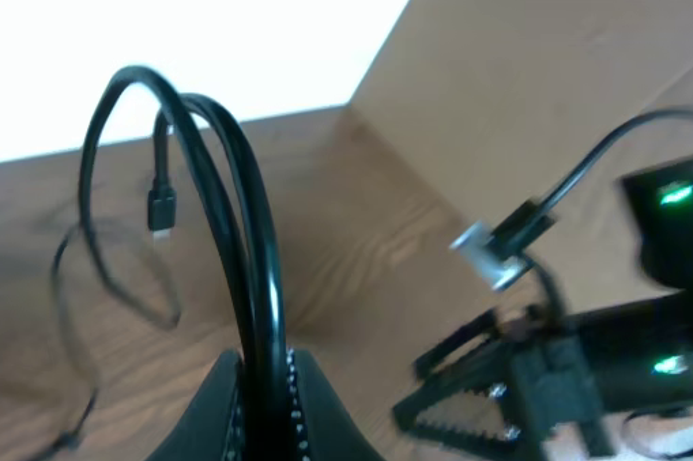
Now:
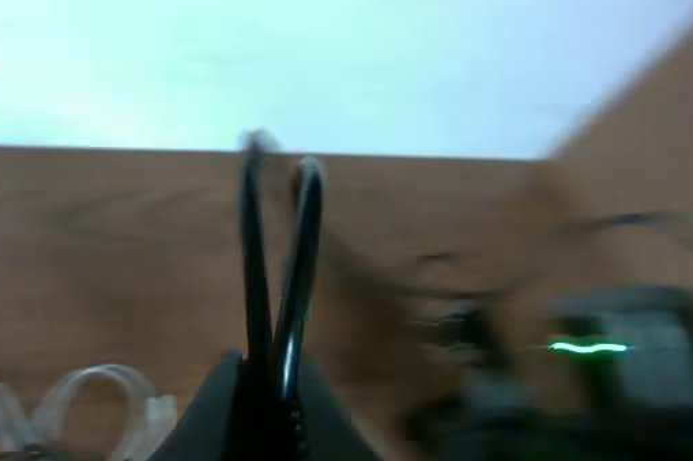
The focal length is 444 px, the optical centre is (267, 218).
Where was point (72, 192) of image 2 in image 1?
out of view
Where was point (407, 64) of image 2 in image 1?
[182, 29]
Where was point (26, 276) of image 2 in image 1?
out of view
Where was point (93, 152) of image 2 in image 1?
out of view
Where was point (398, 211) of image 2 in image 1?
hidden
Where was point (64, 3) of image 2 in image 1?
out of view
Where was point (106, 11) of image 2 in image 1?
out of view
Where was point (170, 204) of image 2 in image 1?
out of view
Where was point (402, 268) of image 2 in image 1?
hidden
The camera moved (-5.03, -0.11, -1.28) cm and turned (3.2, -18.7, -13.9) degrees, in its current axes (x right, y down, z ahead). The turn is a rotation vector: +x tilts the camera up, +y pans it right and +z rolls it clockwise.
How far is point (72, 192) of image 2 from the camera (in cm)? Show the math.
Same point in image 1: out of view, so can't triangulate
Estimated depth ≈ 49.8 cm
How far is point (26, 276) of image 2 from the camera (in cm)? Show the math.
Same point in image 1: out of view, so can't triangulate
Estimated depth ≈ 42.4 cm
